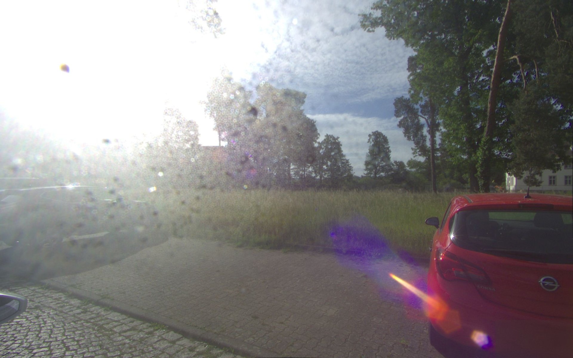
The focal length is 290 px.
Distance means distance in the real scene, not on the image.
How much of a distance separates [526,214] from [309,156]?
1909 inches

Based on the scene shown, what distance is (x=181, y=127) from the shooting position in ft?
231

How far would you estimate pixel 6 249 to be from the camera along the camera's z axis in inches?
294

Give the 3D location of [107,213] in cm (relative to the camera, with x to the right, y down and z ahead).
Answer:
(-526, 81, 862)

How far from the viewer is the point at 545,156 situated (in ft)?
55.5

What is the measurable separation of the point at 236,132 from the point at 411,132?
90.6 ft

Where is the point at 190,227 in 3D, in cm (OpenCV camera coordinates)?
(-319, 136, 969)

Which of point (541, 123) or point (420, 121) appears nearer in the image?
point (541, 123)

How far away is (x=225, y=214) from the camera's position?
10586 mm

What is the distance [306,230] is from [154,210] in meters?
5.33

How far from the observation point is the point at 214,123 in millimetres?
52117

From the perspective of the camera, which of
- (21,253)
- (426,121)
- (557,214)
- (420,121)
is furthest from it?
(420,121)

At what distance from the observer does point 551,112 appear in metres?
16.1

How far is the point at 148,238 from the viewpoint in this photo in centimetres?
883

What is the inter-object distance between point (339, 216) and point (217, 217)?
4293 millimetres

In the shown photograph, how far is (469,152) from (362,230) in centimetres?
2311

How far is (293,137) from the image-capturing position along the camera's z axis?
56.8 m

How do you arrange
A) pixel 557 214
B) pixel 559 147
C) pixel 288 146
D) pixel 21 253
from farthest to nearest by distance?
pixel 288 146 → pixel 559 147 → pixel 21 253 → pixel 557 214

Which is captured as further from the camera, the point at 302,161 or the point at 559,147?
the point at 302,161

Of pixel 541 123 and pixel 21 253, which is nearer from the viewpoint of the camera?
pixel 21 253

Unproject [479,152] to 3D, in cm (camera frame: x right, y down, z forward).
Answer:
(1524, -246, 2317)

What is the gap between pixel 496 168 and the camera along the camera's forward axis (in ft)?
84.5

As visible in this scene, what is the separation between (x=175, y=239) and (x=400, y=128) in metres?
42.8
